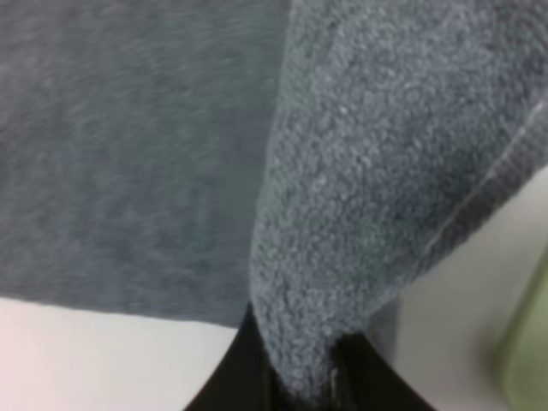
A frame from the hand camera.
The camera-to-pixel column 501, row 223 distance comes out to 244 mm.
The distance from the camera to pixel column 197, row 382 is 249 mm.
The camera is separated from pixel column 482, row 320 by 260 mm.
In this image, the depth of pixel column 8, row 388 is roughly 237 mm.
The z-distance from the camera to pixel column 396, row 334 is 256 mm.
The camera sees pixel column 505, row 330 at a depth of 263 mm.
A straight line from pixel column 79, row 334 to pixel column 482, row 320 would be 191 mm long.
